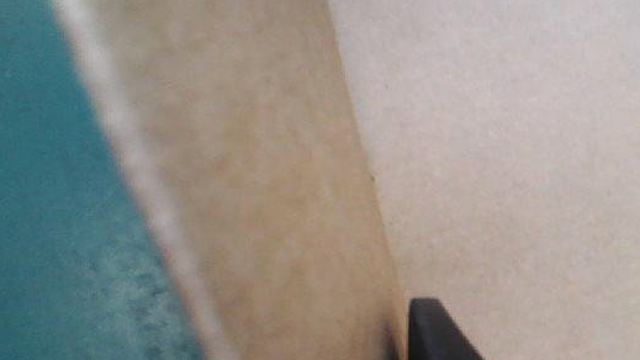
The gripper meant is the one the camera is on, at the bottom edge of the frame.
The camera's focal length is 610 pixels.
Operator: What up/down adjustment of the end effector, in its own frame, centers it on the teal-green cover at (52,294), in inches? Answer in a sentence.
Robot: The up/down offset of the teal-green cover at (52,294) from the tool axis, in the gripper's frame, is 0.8 in down.
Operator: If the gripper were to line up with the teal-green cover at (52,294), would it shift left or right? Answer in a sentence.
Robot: The teal-green cover at (52,294) is positioned to the gripper's left.
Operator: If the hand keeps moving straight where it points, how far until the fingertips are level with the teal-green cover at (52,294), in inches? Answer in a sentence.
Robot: Along the gripper's pointing direction, the teal-green cover at (52,294) lies ahead of the fingertips by 2.3 in.
